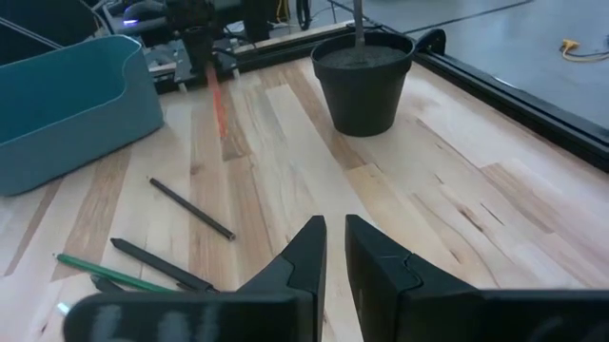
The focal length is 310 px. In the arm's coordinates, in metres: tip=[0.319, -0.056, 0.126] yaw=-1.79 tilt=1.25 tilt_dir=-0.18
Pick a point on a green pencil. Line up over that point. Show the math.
Green pencil: pixel (67, 259)
Where the gripper would land: below the image
Gap right in the image: about -0.263 m
Gap up in the image: about 0.106 m
Image right, in the arm's axes = (cos(yaw), sin(yaw)) = (cos(-1.79), sin(-1.79)) = (-0.217, -0.976)
Image up, in the arm's axes = (-sin(yaw), cos(yaw)) = (0.976, -0.217)
Move = gap right * image right + gap up * image up = -0.263 * (-0.217, -0.976) + 0.106 * (0.976, -0.217) = (0.161, 0.234) m
New position = tip + move = (0.319, -0.056) + (0.161, 0.234) = (0.480, 0.178) m
Length of the move = sqrt(0.161^2 + 0.234^2) = 0.284 m
Lined up to begin with (within 0.02 m)? 0.284 >= 0.02, so no
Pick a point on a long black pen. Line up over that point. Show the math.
Long black pen: pixel (193, 281)
Where the gripper would land: below the image
Gap right in the image: about -0.121 m
Gap up in the image: about 0.071 m
Image right, in the arm's axes = (cos(yaw), sin(yaw)) = (cos(-1.79), sin(-1.79)) = (-0.217, -0.976)
Image up, in the arm's axes = (-sin(yaw), cos(yaw)) = (0.976, -0.217)
Move = gap right * image right + gap up * image up = -0.121 * (-0.217, -0.976) + 0.071 * (0.976, -0.217) = (0.096, 0.103) m
New position = tip + move = (0.319, -0.056) + (0.096, 0.103) = (0.415, 0.047) m
Length of the move = sqrt(0.096^2 + 0.103^2) = 0.141 m
Lined up to begin with (within 0.02 m)? 0.141 >= 0.02, so no
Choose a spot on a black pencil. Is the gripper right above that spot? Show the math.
Black pencil: pixel (166, 190)
Where the gripper would land: below the image
Gap right in the image: about -0.192 m
Gap up in the image: about 0.197 m
Image right, in the arm's axes = (cos(yaw), sin(yaw)) = (cos(-1.79), sin(-1.79)) = (-0.217, -0.976)
Image up, in the arm's axes = (-sin(yaw), cos(yaw)) = (0.976, -0.217)
Move = gap right * image right + gap up * image up = -0.192 * (-0.217, -0.976) + 0.197 * (0.976, -0.217) = (0.234, 0.145) m
New position = tip + move = (0.319, -0.056) + (0.234, 0.145) = (0.553, 0.089) m
Length of the move = sqrt(0.234^2 + 0.145^2) = 0.275 m
Lined up (within 0.02 m)? 0.275 >= 0.02, so no
